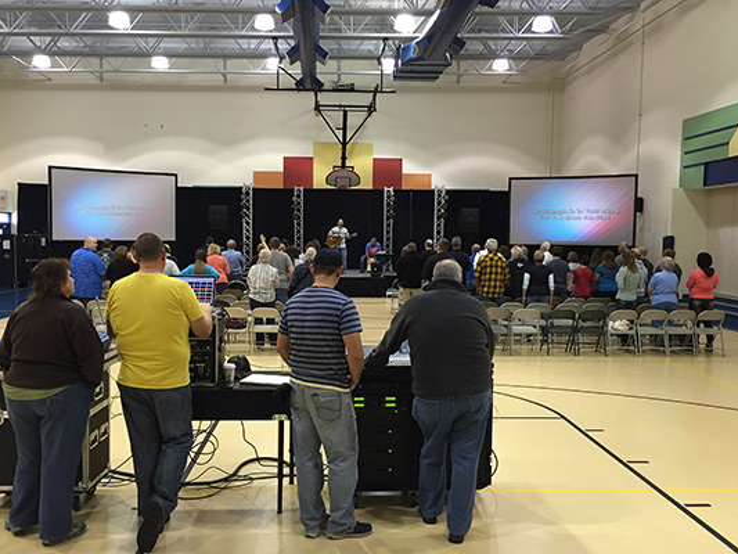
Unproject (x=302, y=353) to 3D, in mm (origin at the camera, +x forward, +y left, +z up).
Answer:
(3029, 330, -381)

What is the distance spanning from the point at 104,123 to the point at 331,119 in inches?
274

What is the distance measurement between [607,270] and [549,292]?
4.35 feet

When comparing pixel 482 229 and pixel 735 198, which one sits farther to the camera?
pixel 482 229

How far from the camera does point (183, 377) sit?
304 centimetres

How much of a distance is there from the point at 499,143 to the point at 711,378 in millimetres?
13032

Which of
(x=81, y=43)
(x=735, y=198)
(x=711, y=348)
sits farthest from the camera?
(x=81, y=43)

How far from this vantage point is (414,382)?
316 cm

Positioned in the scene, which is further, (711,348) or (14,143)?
(14,143)

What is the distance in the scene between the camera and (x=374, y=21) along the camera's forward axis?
15.6m

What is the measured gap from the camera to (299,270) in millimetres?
7122

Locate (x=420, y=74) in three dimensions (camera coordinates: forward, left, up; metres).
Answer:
(14.64, -1.22, 4.86)

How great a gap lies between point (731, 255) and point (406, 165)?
9.58m

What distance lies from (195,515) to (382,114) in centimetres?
1661

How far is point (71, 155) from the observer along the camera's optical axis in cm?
1854

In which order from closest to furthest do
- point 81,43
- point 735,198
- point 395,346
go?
point 395,346 < point 735,198 < point 81,43

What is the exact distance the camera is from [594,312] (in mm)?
8610

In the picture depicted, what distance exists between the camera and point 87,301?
8.52m

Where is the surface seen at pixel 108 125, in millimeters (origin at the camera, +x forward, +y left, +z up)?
(18587, 7969, 4642)

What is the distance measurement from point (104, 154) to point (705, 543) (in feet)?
62.2

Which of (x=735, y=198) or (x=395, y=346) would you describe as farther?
(x=735, y=198)

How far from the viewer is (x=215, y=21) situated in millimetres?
15747

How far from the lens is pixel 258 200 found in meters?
18.2
